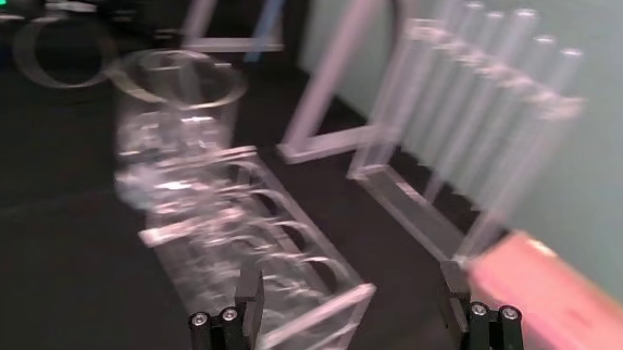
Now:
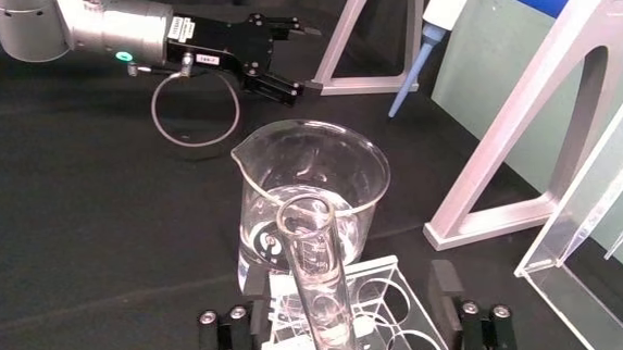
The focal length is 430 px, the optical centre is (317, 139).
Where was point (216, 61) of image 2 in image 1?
[90, 8]
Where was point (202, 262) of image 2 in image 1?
[85, 181]
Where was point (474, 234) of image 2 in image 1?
[319, 150]
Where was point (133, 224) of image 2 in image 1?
[12, 155]
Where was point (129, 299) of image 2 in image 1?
[16, 211]
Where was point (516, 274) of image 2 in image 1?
[348, 176]
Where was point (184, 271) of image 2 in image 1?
[68, 188]
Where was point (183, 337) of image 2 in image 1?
[71, 234]
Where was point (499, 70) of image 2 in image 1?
hidden
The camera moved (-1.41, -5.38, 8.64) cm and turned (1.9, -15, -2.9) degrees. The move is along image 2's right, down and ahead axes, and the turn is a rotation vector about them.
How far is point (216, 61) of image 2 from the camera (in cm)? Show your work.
Match in image 1: (90, 8)
Lens distortion: small
With the camera's turn undone = (90, 8) rotated by (-1.9, 15, 2.9) degrees = (226, 27)
Shift in y = 27 − 61 = -34 px
Pixels from centre = 27 − 139 = -112 px
Depth = (focal length × move down − pixels from centre × move ahead) ÷ shift = (430 × (-5.38) − (-112) × 8.64) ÷ (-34) = (-2313.4 − (-967.68)) ÷ (-34) = -1345.72 ÷ (-34) = 39.6 cm
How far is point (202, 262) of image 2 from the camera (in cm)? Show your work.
Match in image 1: (85, 181)
Lens distortion: small
With the camera's turn undone = (85, 181) rotated by (-1.9, 15, 2.9) degrees = (213, 183)
Shift in y = 183 − 262 = -79 px
Pixels from centre = 183 − 139 = 44 px
Depth = (focal length × move down − pixels from centre × move ahead) ÷ shift = (430 × (-5.38) − 44 × 8.64) ÷ (-79) = (-2313.4 − 380.16) ÷ (-79) = -2693.56 ÷ (-79) = 34.1 cm
